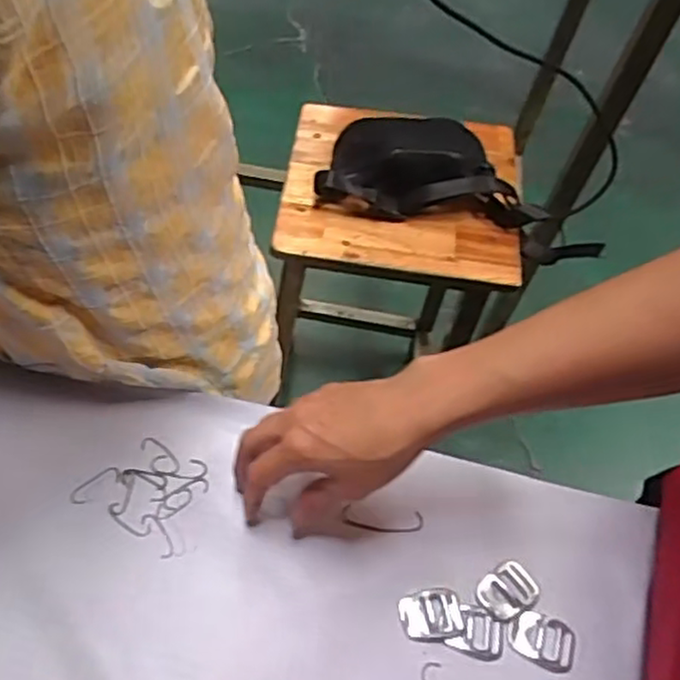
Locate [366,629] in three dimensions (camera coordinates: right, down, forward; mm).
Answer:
(13, 184, 446)

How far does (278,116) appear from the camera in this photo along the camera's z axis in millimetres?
2098

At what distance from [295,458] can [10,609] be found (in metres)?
0.21

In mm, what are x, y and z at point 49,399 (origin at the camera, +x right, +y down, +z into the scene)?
(-225, 46, 492)

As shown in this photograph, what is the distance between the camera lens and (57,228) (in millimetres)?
343

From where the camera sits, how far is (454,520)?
488 millimetres

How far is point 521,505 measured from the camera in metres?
0.50

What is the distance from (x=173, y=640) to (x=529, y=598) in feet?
0.75

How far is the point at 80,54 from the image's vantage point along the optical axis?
0.889 feet

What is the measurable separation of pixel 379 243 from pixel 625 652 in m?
0.54

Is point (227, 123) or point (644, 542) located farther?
point (644, 542)

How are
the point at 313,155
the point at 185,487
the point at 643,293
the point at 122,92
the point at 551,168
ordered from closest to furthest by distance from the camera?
the point at 122,92 → the point at 643,293 → the point at 185,487 → the point at 313,155 → the point at 551,168

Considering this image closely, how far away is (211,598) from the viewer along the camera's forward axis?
44.0cm

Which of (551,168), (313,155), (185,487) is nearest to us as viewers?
(185,487)

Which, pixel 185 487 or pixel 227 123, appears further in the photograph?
pixel 185 487

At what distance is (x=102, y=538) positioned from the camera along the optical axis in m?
0.45

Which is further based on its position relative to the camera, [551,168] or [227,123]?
[551,168]

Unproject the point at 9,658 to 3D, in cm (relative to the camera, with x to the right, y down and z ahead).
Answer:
(-20.7, 20.0, 40.0)

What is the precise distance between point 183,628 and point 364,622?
0.381 ft

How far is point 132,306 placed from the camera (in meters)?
0.42

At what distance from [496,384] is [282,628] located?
206 millimetres

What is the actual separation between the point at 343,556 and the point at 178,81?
1.047 ft

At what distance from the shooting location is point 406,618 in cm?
45.2
